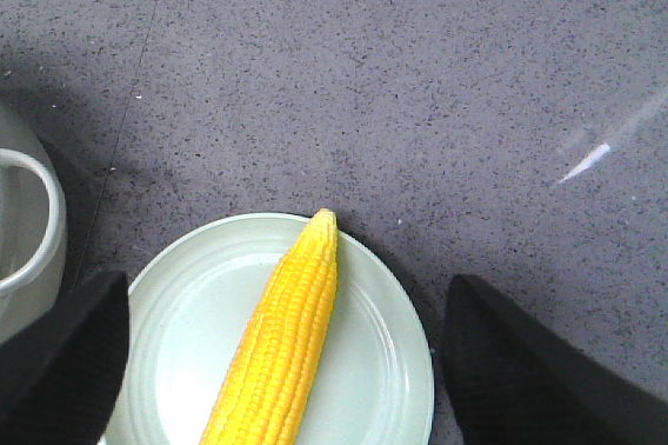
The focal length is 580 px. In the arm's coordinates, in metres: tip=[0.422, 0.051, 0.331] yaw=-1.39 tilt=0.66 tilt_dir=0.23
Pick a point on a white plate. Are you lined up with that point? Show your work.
White plate: pixel (368, 417)
Spot straight below the gripper: (297, 331)
Gap right in the picture ≈ 0.043 m
Gap up in the picture ≈ -0.049 m
Picture right, in the arm's axes = (cos(yaw), sin(yaw)) = (cos(-1.39), sin(-1.39)) = (0.180, -0.984)
Picture up, in the arm's axes = (-sin(yaw), cos(yaw)) = (0.984, 0.180)
Move = gap right · picture right + gap up · picture up = 0.043 · (0.180, -0.984) + (-0.049) · (0.984, 0.180) = (-0.040, -0.051) m
Goal = tip + move = (0.422, 0.051) + (-0.040, -0.051) = (0.382, 0.000) m
Length of the move = √((-0.040)² + (-0.051)²) = 0.065 m
Lined up (within 0.02 m)? 0.065 ≥ 0.02, so no
